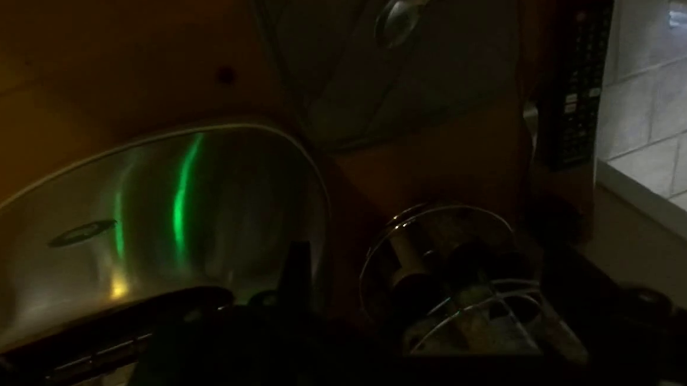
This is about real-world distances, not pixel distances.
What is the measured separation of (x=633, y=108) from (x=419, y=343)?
5.189 ft

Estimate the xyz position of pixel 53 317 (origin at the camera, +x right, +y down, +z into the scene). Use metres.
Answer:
(-0.149, 0.064, 0.223)

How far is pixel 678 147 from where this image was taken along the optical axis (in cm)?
164.6

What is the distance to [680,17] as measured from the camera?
53.59 inches

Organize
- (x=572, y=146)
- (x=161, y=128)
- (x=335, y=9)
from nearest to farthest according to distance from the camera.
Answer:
(x=335, y=9) → (x=161, y=128) → (x=572, y=146)

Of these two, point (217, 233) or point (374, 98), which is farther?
point (374, 98)

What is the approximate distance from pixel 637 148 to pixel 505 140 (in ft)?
4.92

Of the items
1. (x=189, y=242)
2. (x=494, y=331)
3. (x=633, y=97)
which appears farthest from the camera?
(x=633, y=97)

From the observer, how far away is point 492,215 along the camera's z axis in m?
0.43

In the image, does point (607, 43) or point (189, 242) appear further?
point (607, 43)

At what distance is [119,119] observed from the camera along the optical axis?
35.6cm

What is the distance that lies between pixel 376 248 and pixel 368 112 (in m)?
0.12

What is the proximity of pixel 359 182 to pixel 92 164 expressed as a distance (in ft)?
0.74

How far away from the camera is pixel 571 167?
452 mm

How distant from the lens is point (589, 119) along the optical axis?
0.42m

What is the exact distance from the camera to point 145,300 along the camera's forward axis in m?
0.22

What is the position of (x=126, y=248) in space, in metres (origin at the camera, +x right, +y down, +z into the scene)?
(-0.118, 0.031, 0.237)

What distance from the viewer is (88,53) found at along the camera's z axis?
32.8 centimetres

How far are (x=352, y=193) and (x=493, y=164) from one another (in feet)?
0.50

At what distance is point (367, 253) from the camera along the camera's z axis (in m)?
0.44

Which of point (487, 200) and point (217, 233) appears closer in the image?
point (217, 233)

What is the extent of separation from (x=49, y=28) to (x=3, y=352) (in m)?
0.22

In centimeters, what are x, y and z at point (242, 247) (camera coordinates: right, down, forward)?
(-5.7, 3.1, 24.5)
